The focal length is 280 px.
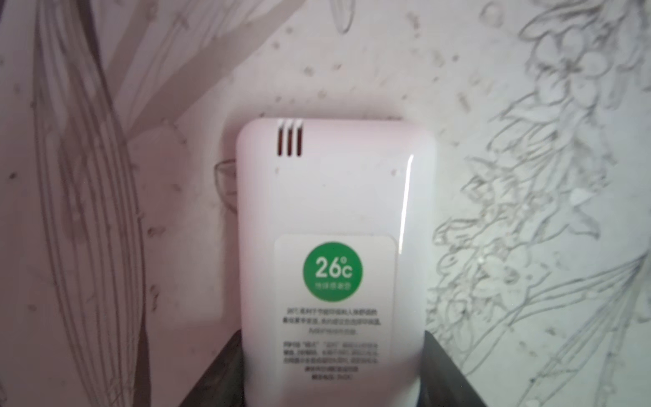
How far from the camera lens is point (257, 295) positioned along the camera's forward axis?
79 millimetres

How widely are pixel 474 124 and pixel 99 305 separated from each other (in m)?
0.141

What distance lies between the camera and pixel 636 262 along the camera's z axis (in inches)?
3.45

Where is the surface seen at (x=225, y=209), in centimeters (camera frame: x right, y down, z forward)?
(-3.3, 0.2, 9.5)

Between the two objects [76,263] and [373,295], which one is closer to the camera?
[373,295]

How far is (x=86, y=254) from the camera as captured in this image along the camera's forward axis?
102mm

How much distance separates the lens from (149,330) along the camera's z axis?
10.6cm

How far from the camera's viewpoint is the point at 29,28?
0.291 ft

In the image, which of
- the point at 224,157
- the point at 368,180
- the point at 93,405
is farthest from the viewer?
the point at 93,405

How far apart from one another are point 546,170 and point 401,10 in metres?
0.063

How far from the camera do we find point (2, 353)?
0.114 metres

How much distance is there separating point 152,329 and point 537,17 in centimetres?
15.7

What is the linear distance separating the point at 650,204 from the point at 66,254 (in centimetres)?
19.3

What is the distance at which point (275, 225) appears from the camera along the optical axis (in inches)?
2.91

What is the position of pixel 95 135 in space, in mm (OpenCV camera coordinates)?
(-76, -21, 94)

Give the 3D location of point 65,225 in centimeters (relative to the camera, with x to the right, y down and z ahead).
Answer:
(-9.1, 0.7, 10.1)

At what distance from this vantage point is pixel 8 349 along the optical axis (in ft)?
0.370

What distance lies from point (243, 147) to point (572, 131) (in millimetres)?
96

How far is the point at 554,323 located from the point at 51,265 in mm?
175

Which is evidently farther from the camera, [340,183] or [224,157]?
[224,157]

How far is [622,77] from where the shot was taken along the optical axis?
3.07 inches

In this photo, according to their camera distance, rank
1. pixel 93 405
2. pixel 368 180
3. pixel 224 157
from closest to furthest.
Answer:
pixel 368 180 < pixel 224 157 < pixel 93 405
